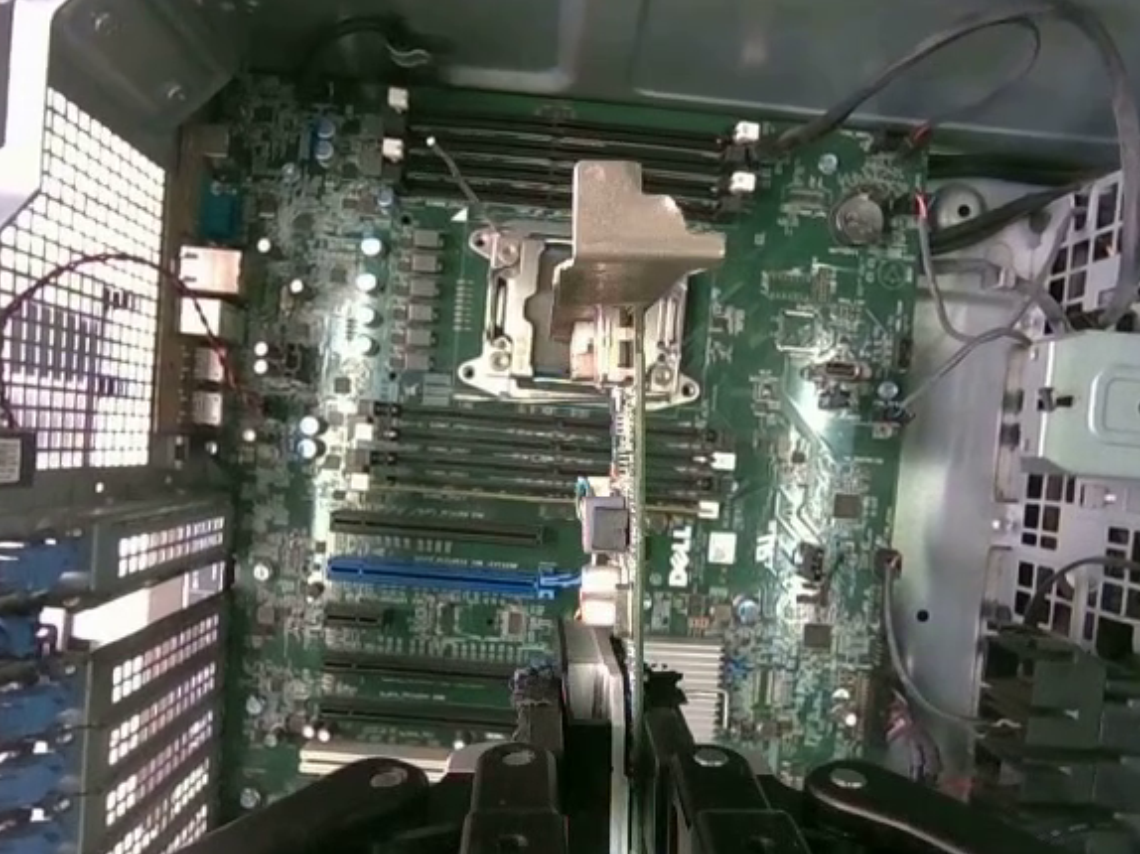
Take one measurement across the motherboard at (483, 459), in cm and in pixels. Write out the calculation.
Real size ≈ 29.5 cm
Opposite edges: (209, 440), (894, 488)
Apparent size = sqrt((894 - 209)^2 + (488 - 440)^2) = 687 px
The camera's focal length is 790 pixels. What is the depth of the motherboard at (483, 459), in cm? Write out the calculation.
Depth = focal length * real size / apparent size = 790 * 29.5 / 687 = 33.9 cm
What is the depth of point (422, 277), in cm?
33.0
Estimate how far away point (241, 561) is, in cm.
33.7
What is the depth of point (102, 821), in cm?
24.2
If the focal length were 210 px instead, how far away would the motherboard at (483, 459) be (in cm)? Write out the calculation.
Depth = focal length * real size / apparent size = 210 * 29.5 / 687 = 9.0 cm
